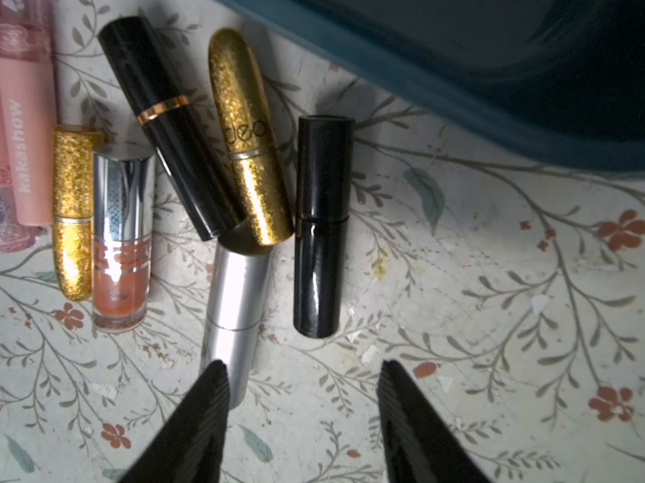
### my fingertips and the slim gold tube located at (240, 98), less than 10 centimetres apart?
Yes

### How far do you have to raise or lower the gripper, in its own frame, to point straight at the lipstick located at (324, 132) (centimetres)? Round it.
6 centimetres up

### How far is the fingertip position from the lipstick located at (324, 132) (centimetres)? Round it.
7 centimetres

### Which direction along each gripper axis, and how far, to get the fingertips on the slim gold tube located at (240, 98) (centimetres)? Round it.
2 centimetres to the left, 7 centimetres up, 5 centimetres forward

